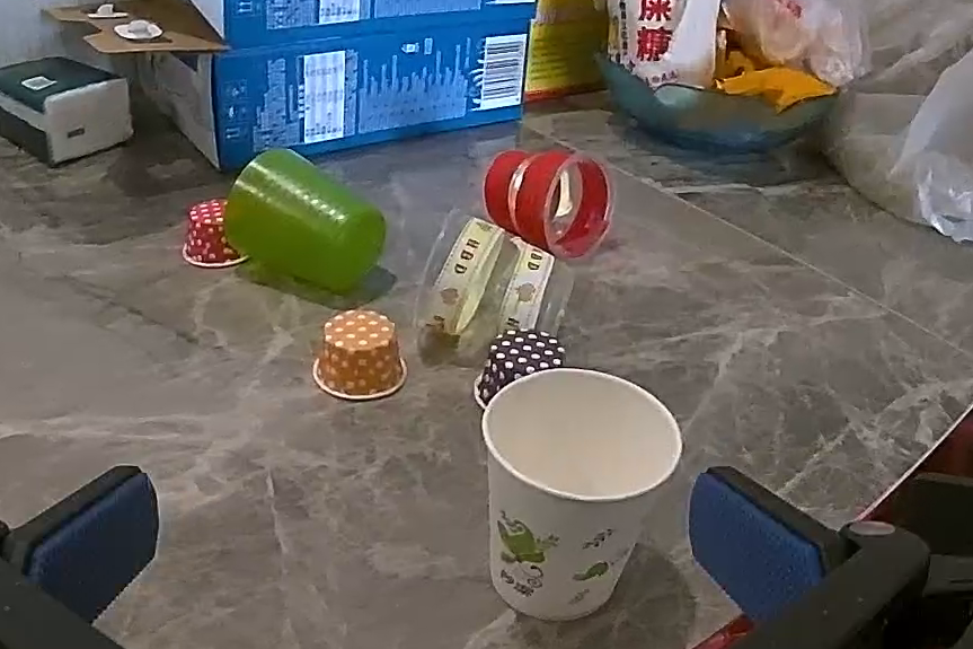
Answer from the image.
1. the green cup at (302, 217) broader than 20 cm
Nope.
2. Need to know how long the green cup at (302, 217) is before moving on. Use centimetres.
10.1 cm.
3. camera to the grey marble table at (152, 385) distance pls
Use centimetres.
43.3 cm.
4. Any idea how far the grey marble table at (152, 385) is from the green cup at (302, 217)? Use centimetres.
13.5 cm.
